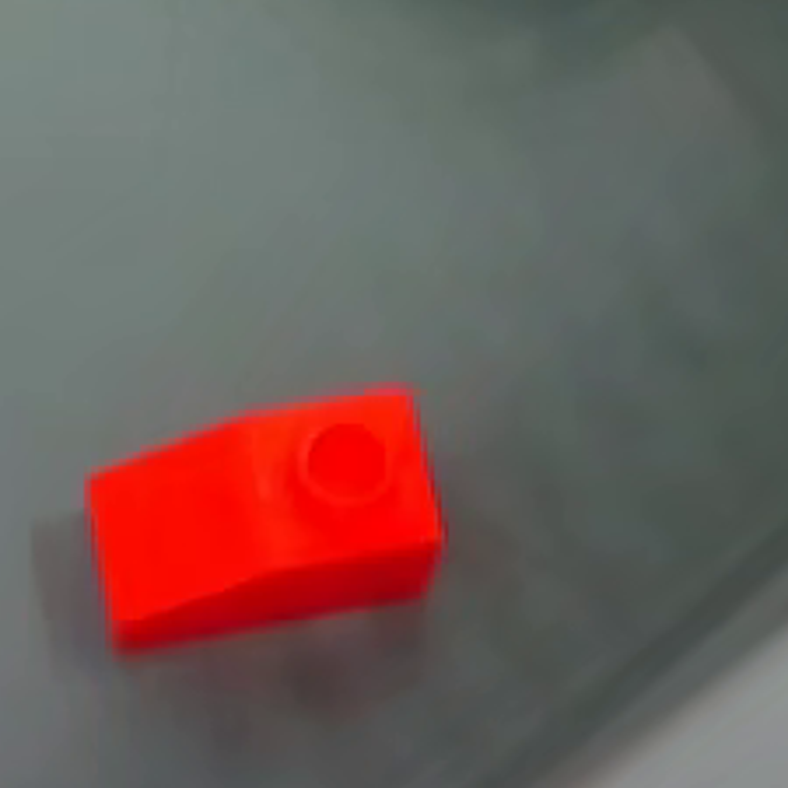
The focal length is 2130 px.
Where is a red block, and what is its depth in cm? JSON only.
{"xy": [264, 516], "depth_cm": 19.3}
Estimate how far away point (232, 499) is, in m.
0.194
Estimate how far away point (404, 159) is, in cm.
23.1
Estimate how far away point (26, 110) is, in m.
0.235
